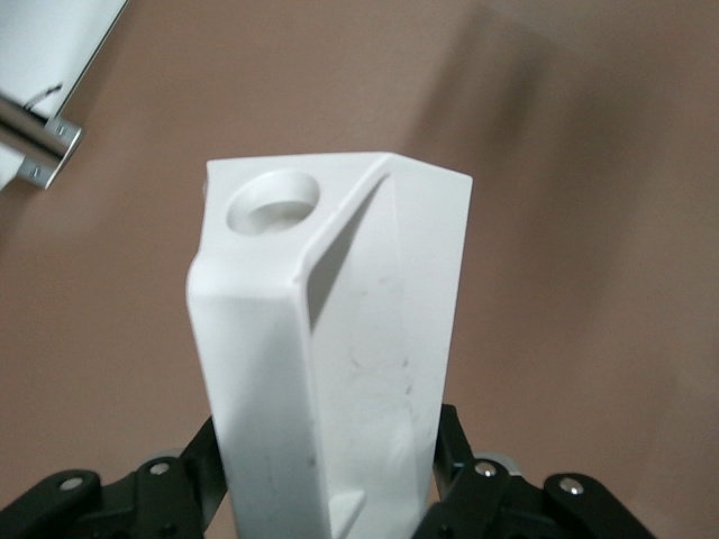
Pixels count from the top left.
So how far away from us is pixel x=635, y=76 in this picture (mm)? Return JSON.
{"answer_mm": 592}
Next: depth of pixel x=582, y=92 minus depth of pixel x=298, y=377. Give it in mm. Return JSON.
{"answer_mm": 496}
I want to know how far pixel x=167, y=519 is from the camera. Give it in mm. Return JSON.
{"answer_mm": 85}
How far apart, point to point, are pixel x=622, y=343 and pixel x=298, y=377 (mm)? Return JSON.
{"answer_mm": 587}
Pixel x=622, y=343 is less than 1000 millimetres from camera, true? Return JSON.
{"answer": true}
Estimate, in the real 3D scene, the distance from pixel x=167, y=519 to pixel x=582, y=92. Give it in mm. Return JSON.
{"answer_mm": 669}
